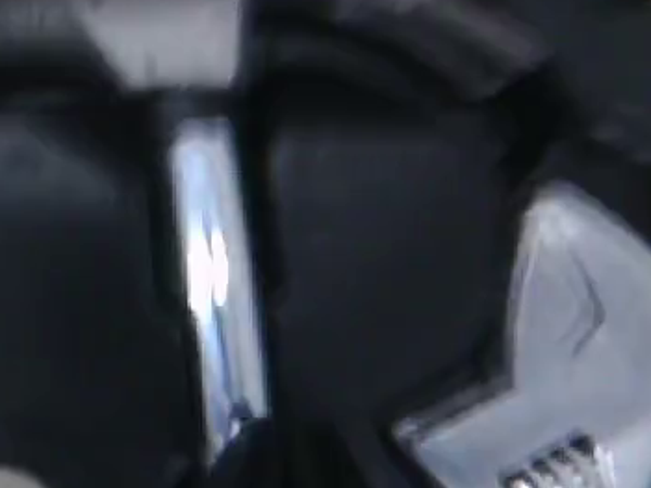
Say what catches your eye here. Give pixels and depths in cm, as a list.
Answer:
- hammer (151, 13): 13.1 cm

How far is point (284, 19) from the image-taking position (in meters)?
0.140

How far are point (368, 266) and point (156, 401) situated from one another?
0.040 metres

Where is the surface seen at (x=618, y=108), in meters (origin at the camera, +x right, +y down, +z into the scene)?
(0.047, -0.022, 0.152)

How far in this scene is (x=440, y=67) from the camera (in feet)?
0.486

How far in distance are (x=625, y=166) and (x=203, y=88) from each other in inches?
2.86

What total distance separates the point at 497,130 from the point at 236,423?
64 mm

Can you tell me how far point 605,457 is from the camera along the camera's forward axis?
154 millimetres

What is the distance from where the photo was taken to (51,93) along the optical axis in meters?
0.131

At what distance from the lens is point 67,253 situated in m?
0.130

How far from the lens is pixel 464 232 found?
151 mm

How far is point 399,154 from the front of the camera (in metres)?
0.147

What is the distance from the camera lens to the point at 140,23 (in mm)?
131

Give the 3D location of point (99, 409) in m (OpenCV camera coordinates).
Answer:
(-0.033, 0.024, 0.131)

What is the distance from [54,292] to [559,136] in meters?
0.085
